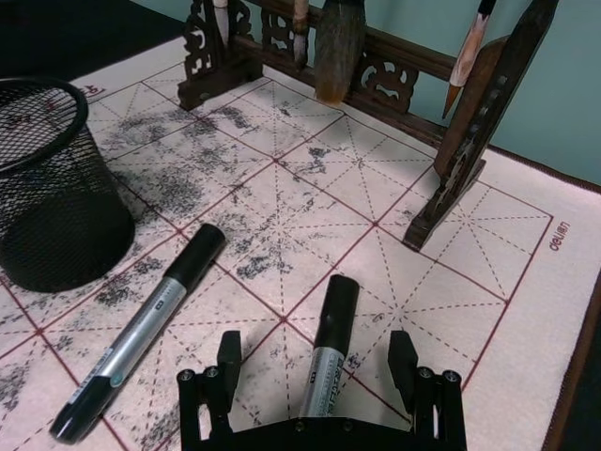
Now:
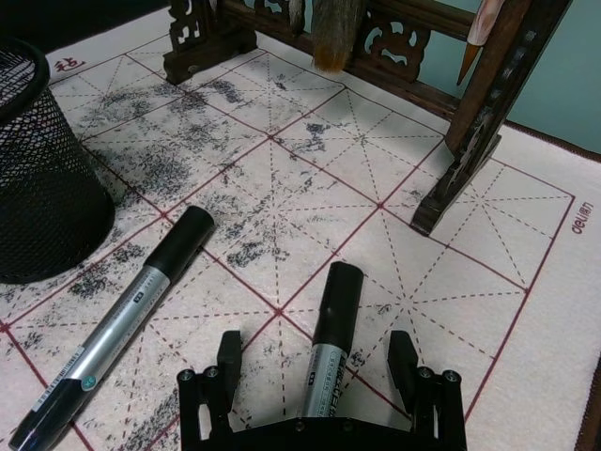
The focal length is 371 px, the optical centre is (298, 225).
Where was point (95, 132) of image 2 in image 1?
[116, 155]
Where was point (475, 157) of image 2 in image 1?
[460, 181]
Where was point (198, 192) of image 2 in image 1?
[210, 210]
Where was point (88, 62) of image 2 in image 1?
[108, 89]
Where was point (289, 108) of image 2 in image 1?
[293, 133]
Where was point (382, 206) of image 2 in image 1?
[377, 224]
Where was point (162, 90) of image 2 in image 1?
[176, 116]
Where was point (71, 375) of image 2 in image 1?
[101, 373]
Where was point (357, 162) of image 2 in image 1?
[355, 183]
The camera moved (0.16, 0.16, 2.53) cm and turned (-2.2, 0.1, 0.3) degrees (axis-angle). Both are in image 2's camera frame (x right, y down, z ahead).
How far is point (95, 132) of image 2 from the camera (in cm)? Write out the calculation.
In image 1: (116, 155)
Lens distortion: small
With the camera's turn undone = (116, 155) rotated by (2.2, -0.1, -0.3) degrees = (113, 141)
Parallax in x = 113 - 95 = 18 px
Pixels from centre = 113 - 298 = -185 px
Depth = (focal length * move right - pixels from centre * move ahead) / parallax = (371 * 0.16 - (-185) * 2.53) / 18 = (59.36 - (-468.05)) / 18 = 527.41 / 18 = 29.3 cm
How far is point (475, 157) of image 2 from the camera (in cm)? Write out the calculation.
In image 1: (460, 181)
Lens distortion: small
With the camera's turn undone = (460, 181) rotated by (2.2, -0.1, -0.3) degrees = (460, 166)
Parallax in x = 460 - 475 = -15 px
Pixels from centre = 460 - 298 = 162 px
Depth = (focal length * move right - pixels from centre * move ahead) / parallax = (371 * 0.16 - 162 * 2.53) / (-15) = (59.36 - 409.86) / (-15) = -350.5 / (-15) = 23.4 cm
